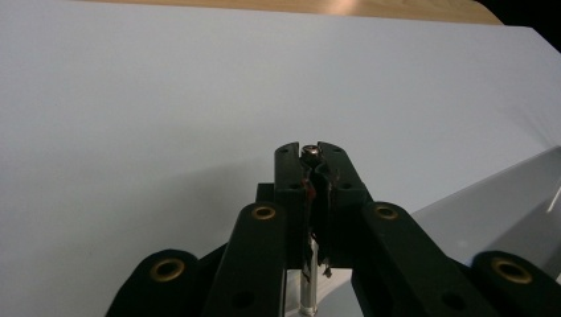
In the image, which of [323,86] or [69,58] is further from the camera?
[323,86]

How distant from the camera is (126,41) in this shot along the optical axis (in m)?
0.161

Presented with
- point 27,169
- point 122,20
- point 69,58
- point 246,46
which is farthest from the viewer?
point 246,46

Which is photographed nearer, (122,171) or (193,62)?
(122,171)

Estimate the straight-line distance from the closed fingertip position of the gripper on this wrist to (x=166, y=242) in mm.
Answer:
63

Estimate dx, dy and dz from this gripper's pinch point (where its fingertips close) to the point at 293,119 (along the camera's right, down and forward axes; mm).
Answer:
(-2, -30, 61)

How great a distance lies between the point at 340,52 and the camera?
22.8 centimetres

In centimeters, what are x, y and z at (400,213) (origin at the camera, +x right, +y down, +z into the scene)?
(3.0, 1.4, 7.2)

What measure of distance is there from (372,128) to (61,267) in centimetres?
17.9

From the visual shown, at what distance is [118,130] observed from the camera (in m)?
0.133

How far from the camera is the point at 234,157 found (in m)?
0.146

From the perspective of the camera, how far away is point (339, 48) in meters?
0.230

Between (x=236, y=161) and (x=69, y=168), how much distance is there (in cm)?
7.1

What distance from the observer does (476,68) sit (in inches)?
11.95

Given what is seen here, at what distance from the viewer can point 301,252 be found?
0.080m

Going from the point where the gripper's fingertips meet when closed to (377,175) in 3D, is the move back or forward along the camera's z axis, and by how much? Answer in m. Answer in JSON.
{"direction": "forward", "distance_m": 0.062}

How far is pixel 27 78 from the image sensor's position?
130 millimetres

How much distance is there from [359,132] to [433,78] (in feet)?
0.411

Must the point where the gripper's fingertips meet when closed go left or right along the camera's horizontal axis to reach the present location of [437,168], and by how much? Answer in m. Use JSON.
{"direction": "right", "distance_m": 0.098}

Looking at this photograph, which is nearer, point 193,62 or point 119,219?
point 119,219

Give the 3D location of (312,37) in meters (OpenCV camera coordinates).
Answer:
(0.027, -0.095, 0.225)

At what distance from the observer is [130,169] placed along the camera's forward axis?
125mm

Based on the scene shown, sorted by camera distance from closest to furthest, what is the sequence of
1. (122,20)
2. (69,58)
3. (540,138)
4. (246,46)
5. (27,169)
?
(27,169), (69,58), (122,20), (246,46), (540,138)

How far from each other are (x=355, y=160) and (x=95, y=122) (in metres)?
0.139

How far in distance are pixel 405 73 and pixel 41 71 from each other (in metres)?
0.250

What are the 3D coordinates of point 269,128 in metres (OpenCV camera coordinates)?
(-0.006, -0.017, 0.164)

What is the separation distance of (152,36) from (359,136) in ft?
0.462
